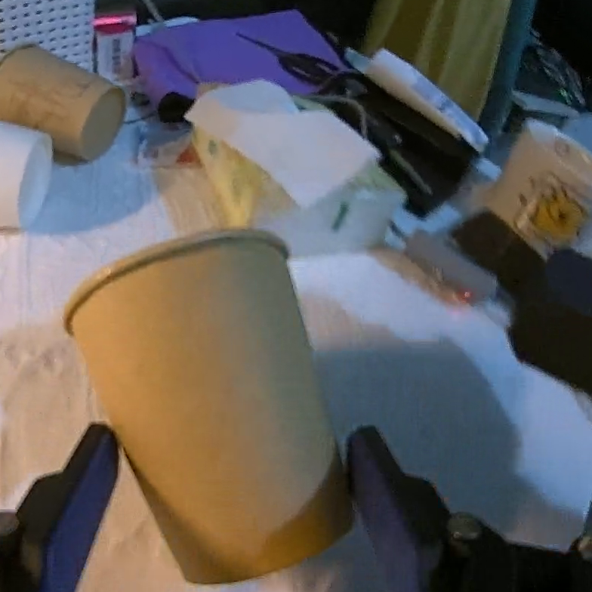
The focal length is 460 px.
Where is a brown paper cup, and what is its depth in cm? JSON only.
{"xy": [192, 340], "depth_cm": 10.5}
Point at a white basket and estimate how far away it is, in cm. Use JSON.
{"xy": [45, 10], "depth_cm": 29.5}
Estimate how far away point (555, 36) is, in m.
1.024
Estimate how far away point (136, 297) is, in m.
0.107
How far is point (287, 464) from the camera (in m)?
0.104
